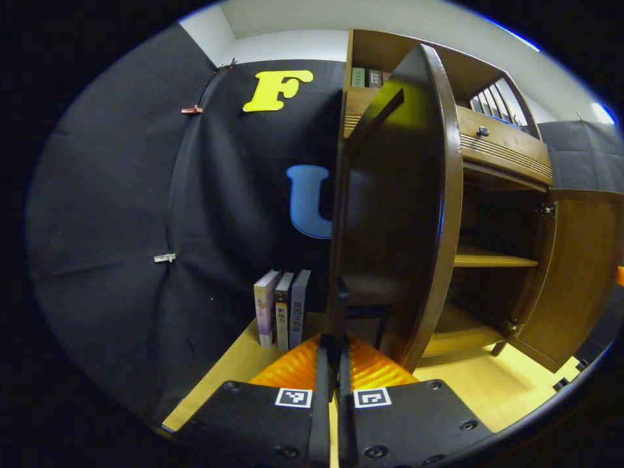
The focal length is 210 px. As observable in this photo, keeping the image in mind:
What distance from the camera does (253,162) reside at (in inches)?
30.27

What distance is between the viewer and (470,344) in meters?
0.38

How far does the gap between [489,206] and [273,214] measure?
0.83 meters

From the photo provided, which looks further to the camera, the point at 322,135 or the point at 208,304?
the point at 208,304

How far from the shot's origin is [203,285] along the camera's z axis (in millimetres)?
833

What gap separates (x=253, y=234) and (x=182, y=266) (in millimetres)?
374

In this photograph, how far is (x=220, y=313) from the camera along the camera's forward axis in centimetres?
87.7

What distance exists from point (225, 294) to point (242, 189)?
0.53 m

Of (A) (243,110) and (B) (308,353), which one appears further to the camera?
(A) (243,110)

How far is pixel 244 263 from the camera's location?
33.05 inches

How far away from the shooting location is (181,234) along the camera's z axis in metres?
0.77

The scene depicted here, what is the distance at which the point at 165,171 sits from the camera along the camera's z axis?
0.65 m

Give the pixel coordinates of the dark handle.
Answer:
[340,305]

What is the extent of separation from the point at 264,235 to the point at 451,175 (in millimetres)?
772

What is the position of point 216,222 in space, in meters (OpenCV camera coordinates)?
(-0.403, -0.055, 0.805)

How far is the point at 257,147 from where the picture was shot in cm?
75.9

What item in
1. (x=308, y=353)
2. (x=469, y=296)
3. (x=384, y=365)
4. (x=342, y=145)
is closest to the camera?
(x=384, y=365)

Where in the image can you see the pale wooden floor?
[490,383]

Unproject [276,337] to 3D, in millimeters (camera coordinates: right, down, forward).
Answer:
(-123, 380, 593)
